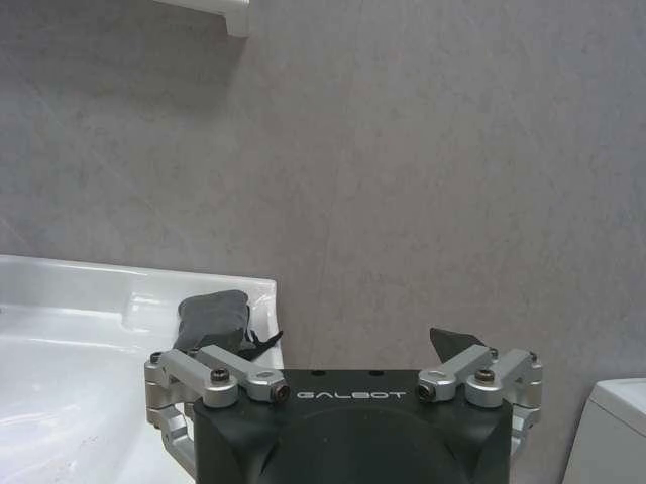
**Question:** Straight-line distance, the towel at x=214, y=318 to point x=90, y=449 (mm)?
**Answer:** ~199 mm.

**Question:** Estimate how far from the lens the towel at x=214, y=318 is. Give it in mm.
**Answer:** ~537 mm.

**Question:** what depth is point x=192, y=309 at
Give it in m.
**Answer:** ~0.562 m.

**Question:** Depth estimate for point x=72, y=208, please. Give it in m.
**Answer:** ~0.585 m.

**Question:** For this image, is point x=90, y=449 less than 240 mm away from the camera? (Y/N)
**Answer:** N.

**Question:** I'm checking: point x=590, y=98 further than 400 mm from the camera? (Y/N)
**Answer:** Y.

